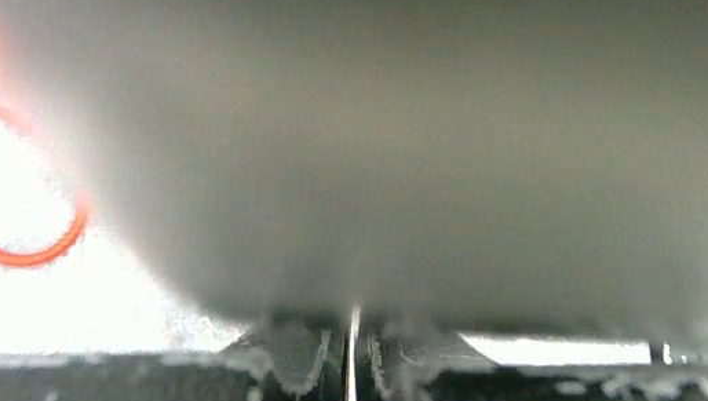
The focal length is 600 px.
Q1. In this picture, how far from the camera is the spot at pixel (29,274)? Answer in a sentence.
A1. The range from the camera to the spot at pixel (29,274) is 29 centimetres.

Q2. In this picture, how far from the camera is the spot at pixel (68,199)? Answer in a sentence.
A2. The range from the camera to the spot at pixel (68,199) is 30 centimetres.

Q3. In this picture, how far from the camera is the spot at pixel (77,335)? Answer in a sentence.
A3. The range from the camera to the spot at pixel (77,335) is 29 centimetres.

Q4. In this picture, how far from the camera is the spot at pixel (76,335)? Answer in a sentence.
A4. The range from the camera to the spot at pixel (76,335) is 29 centimetres.

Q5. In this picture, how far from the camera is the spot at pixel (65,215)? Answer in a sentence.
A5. The range from the camera to the spot at pixel (65,215) is 30 centimetres.

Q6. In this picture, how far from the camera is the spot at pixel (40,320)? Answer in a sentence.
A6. The range from the camera to the spot at pixel (40,320) is 29 centimetres.

